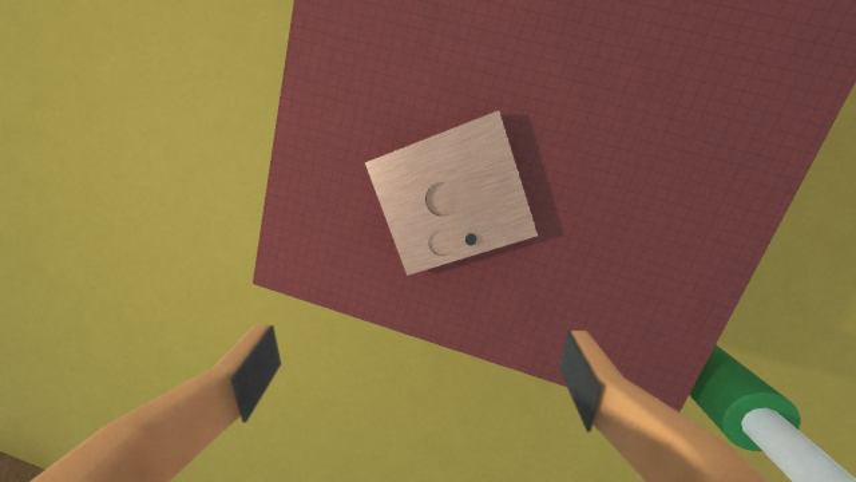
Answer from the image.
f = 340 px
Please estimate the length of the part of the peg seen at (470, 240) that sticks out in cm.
Approx. 0.9 centimetres
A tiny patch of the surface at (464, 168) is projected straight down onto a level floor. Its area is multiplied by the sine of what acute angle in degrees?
Approx. 90°
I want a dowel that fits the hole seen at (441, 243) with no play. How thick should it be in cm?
Approx. 3.5 centimetres
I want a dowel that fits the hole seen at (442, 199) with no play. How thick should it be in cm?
Approx. 4.4 centimetres
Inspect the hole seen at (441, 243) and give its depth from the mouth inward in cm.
Approx. 0.5 centimetres
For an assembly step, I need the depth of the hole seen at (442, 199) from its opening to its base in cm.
Approx. 1.0 centimetres
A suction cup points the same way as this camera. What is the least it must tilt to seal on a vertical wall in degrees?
Approx. 75°
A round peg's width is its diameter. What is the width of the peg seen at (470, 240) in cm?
Approx. 1.4 centimetres
